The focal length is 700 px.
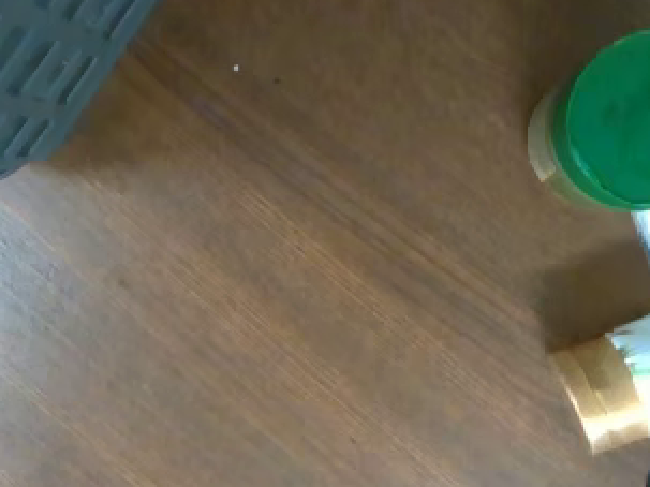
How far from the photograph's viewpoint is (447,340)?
1.152ft

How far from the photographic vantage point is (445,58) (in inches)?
13.62

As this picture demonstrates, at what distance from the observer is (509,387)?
348 mm

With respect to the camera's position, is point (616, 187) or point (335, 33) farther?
point (335, 33)

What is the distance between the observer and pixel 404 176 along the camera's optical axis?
0.350m

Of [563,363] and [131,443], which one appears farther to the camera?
[131,443]

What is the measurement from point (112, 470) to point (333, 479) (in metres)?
0.121

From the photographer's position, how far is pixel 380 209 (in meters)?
0.353

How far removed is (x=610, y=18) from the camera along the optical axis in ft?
1.101

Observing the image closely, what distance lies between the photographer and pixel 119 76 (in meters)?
0.366

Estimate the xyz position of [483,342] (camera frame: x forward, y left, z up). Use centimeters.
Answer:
(34.9, -7.9, -4.9)

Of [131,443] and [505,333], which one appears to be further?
[131,443]

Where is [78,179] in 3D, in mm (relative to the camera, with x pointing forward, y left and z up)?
(371, 133, 35)

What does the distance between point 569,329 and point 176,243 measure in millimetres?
203

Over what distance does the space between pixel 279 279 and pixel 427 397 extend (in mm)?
96

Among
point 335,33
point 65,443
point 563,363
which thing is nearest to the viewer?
point 563,363

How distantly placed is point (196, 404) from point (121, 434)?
46 mm

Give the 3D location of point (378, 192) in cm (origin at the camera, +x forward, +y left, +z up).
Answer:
(35.2, -2.7, 2.6)

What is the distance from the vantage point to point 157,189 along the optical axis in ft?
1.202

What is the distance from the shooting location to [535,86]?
0.341 meters

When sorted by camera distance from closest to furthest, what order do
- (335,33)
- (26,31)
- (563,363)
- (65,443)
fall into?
(26,31) → (563,363) → (335,33) → (65,443)

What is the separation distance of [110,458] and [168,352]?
0.068 m

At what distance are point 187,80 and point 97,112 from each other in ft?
0.172
